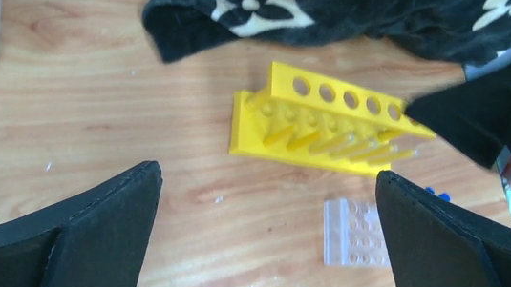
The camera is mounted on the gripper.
The gap from the gripper tips to the yellow holed rack at <310, 120> is around 26.8 cm.
